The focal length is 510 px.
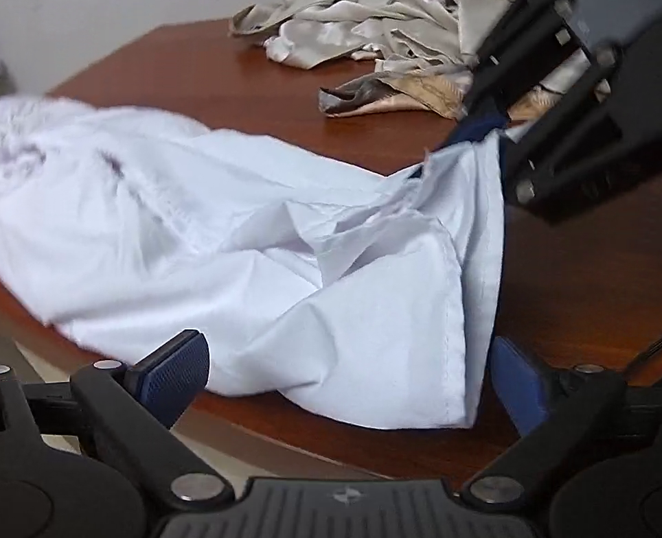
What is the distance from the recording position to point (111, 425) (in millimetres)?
73

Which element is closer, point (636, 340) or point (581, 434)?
point (581, 434)

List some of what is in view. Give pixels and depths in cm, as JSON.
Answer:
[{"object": "table", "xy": [638, 277], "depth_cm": 26.8}, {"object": "white garment", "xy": [240, 236], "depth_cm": 28.1}]

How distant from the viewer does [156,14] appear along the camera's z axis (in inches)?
36.78

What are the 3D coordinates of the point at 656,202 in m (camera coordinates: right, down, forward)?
(0.232, -0.042, 0.311)

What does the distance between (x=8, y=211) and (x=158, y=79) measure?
40.1 centimetres

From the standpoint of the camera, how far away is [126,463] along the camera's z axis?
69 millimetres

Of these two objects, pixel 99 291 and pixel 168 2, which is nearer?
pixel 99 291

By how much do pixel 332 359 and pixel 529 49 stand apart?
0.14 meters

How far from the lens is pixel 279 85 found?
561mm

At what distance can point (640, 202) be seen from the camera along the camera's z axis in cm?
31.4

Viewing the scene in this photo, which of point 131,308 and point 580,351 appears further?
point 131,308

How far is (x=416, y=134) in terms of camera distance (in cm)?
42.3

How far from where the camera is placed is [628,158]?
120 mm

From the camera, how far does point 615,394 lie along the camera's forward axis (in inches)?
3.07

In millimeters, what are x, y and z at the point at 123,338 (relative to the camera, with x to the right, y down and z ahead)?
(-120, 42, 280)

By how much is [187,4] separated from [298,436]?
0.93 m
